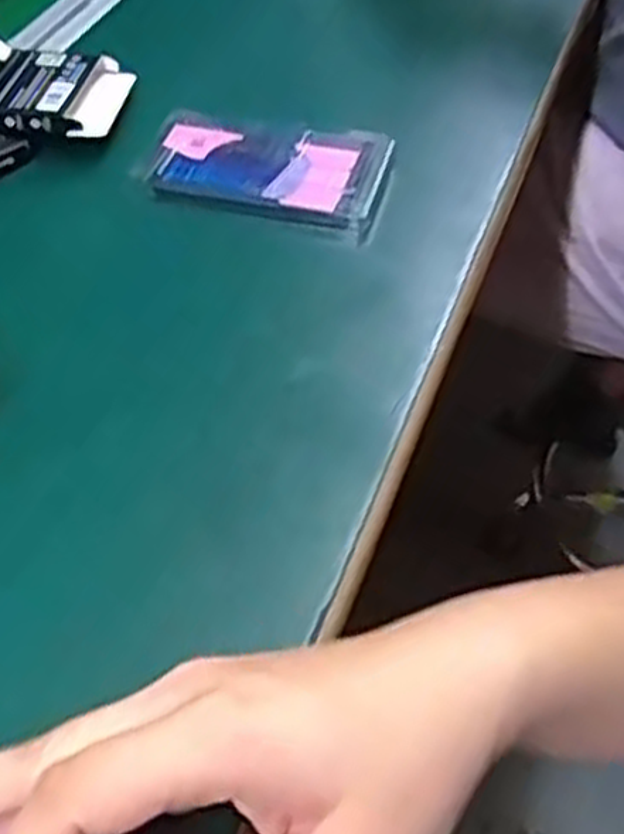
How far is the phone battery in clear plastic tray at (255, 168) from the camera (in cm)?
56.1
